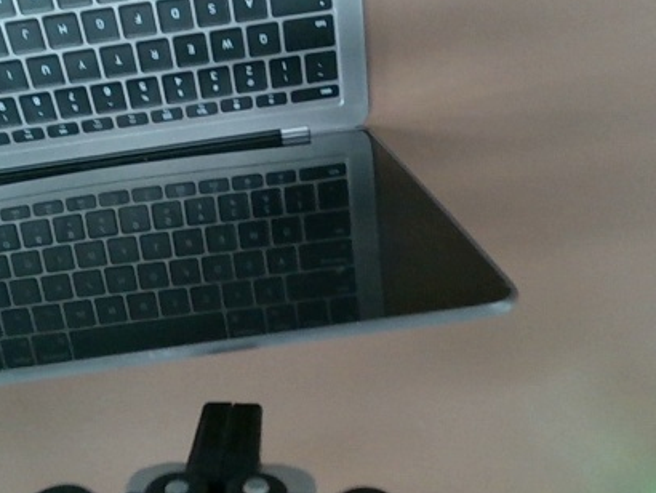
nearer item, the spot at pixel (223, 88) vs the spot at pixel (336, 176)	The spot at pixel (336, 176).
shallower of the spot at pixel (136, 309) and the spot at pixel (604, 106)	The spot at pixel (136, 309).
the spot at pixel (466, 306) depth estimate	0.162 m.
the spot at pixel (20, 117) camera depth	0.311 m.
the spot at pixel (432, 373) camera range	0.449 m.
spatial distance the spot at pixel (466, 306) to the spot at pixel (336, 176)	0.130 m.
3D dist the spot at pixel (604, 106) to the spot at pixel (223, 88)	0.222 m.
